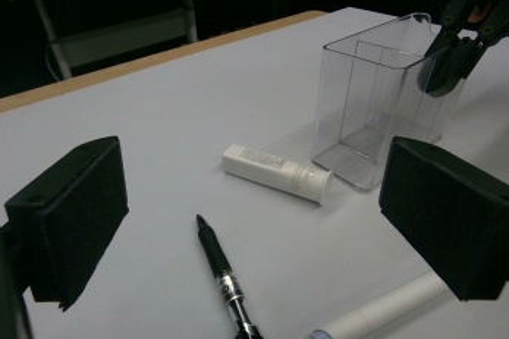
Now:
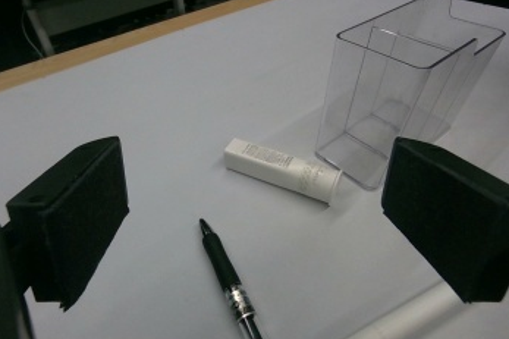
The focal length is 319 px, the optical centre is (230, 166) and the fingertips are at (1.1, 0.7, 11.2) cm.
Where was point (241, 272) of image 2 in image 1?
[232, 261]
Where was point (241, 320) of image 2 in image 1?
[230, 303]
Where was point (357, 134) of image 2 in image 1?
[352, 144]
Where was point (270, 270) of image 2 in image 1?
[261, 261]
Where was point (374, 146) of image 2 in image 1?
[368, 153]
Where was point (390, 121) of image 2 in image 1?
[380, 130]
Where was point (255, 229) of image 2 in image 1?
[249, 225]
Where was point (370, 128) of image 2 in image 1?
[364, 138]
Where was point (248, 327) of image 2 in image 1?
[238, 308]
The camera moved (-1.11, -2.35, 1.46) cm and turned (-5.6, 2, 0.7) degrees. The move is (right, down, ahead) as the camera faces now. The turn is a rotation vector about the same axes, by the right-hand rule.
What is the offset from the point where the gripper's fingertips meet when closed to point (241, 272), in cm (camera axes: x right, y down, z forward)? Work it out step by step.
Same point in image 1: (232, 261)
Lens distortion: small
Without the rotation = (232, 261) rotated by (5.6, -2, -0.7) degrees = (222, 228)
Shift in y = 228 − 272 = -44 px
Pixels from centre = 228 − 166 = 62 px
Depth = (focal length × move down − pixels from centre × move ahead) / shift = (319 × (-2.35) − 62 × 1.46) / (-44) = (-749.65 − 90.52) / (-44) = -840.17 / (-44) = 19.1 cm
Right of the camera = (x − centre x) × depth / focal length = (241 − 230) × 19.1 / 319 = 0.7 cm
Down from the camera = (y − centre y) × depth / focal length = (272 − 166) × 19.1 / 319 = 6.3 cm
From the fingertips = (right, down, depth) − fingertips = (0.7, 6.3, 19.1) − (1.1, 0.7, 11.2) = (-0.4, 5.6, 7.9) cm
If I closed now, would that point be between the fingertips? no
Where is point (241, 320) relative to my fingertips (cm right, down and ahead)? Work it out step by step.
Same point in image 1: (230, 303)
Lens distortion: small
Without the rotation = (230, 303) rotated by (5.6, -2, -0.7) degrees = (220, 268)
Shift in y = 268 − 320 = -52 px
Pixels from centre = 268 − 166 = 102 px
Depth = (focal length × move down − pixels from centre × move ahead) / shift = (319 × (-2.35) − 102 × 1.46) / (-52) = (-749.65 − 148.92) / (-52) = -898.57 / (-52) = 17.3 cm
Right of the camera = (x − centre x) × depth / focal length = (241 − 230) × 17.3 / 319 = 0.6 cm
Down from the camera = (y − centre y) × depth / focal length = (320 − 166) × 17.3 / 319 = 8.4 cm
From the fingertips = (right, down, depth) − fingertips = (0.6, 8.4, 17.3) − (1.1, 0.7, 11.2) = (-0.5, 7.7, 6.1) cm
If I closed now, would that point be between the fingertips? no
